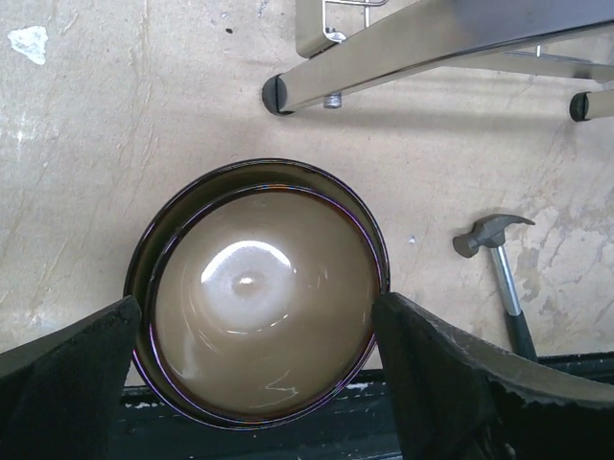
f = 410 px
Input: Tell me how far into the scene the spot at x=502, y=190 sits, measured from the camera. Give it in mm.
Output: 328 mm
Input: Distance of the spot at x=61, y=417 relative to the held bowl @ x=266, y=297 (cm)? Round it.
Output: 14 cm
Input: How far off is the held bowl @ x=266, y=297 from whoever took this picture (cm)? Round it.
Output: 22 cm
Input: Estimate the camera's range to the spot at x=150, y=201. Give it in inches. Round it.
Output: 9 in
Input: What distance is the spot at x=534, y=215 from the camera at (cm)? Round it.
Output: 35 cm
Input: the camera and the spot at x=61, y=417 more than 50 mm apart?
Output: yes
